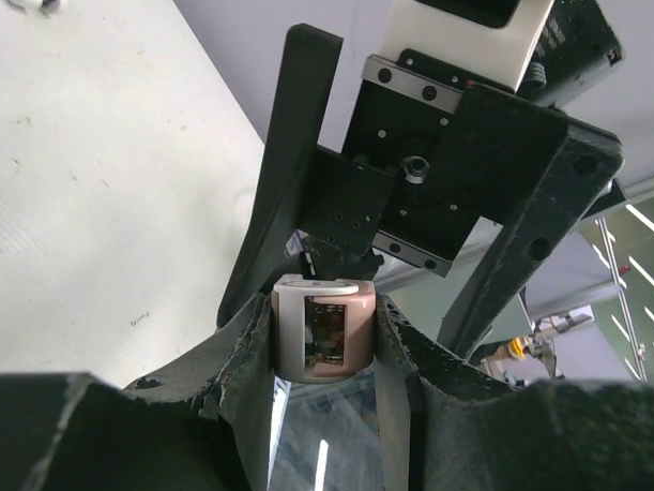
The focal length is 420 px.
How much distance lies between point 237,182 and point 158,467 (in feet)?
1.801

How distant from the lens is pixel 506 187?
175mm

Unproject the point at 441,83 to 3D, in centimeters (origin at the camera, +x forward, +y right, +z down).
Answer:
(17.1, 4.7, -6.6)

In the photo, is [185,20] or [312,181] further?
[185,20]

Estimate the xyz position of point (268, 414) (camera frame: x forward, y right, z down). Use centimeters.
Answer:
(11.5, -1.6, 4.7)

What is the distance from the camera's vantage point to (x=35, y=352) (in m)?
0.254

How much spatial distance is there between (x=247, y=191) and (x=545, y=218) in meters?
0.485

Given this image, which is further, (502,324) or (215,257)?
(502,324)

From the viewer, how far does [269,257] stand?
18.8cm

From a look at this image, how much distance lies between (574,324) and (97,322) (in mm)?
3558

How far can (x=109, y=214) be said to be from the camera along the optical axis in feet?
1.150

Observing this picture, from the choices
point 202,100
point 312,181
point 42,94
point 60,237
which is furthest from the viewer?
point 202,100

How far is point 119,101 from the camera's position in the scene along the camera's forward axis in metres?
0.419

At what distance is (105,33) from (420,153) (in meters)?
0.414

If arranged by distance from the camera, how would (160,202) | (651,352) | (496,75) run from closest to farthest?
(496,75) < (160,202) < (651,352)

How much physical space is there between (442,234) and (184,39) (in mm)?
556

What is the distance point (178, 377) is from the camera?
74 millimetres

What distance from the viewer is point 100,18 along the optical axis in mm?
443

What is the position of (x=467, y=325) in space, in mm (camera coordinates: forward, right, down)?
(159, 53, 30)

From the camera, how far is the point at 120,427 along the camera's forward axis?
42 mm

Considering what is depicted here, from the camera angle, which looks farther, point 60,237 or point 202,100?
point 202,100

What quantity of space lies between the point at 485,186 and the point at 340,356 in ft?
0.337

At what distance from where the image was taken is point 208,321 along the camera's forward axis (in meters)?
0.411
